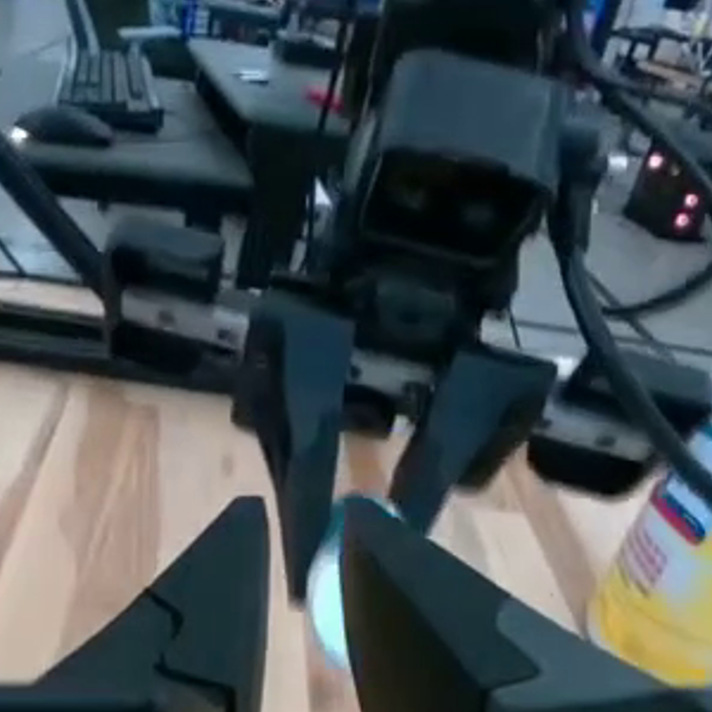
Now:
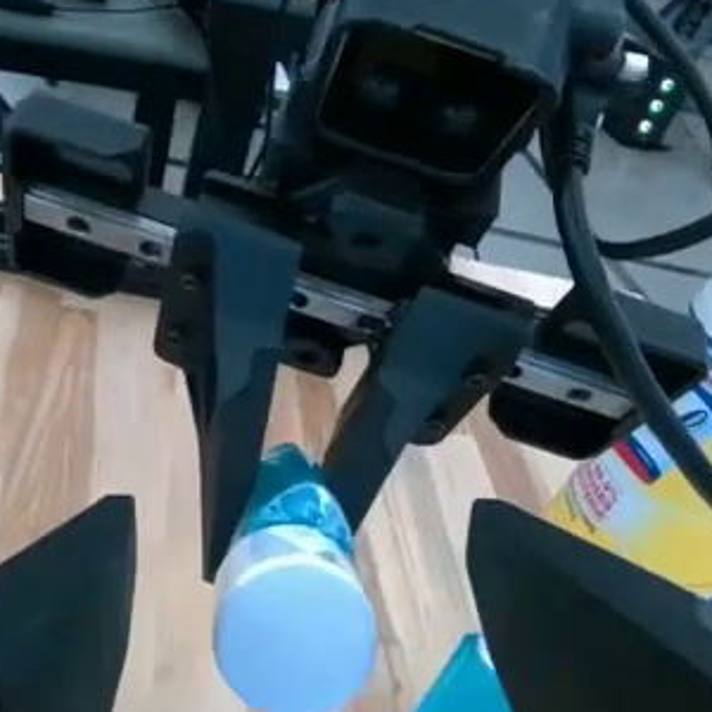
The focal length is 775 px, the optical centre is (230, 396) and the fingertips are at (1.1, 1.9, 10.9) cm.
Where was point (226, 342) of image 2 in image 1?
[296, 408]
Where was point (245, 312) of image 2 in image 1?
[310, 382]
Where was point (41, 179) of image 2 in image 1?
[134, 281]
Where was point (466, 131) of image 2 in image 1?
[484, 226]
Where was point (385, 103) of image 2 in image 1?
[415, 205]
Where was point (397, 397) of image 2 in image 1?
[444, 444]
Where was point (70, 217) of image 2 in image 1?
[159, 311]
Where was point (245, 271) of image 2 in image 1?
[309, 348]
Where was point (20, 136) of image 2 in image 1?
[119, 246]
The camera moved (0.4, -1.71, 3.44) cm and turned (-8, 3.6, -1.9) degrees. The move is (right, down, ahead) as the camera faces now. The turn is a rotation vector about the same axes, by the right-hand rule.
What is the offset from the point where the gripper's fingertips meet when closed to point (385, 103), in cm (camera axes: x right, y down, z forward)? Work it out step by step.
Match in image 1: (415, 205)
Lens distortion: small
Corrected for the turn = (415, 205) rotated by (8, -3.6, 1.9) degrees = (379, 95)
Parallax in y = 95 - 103 = -8 px, too small to triangulate
Depth by eye ≈ 17.8 cm
Right of the camera = (x - centre x) × depth / focal length = (385 - 230) × 17.8 / 775 = 3.6 cm
Down from the camera = (y - centre y) × depth / focal length = (103 - 396) × 17.8 / 775 = -6.7 cm
Offset = (right, down, depth) - fingertips = (3.6, -6.7, 17.8) - (1.1, 1.9, 10.9) = (2.5, -8.6, 6.9) cm
Is that point where the fingertips would close? no
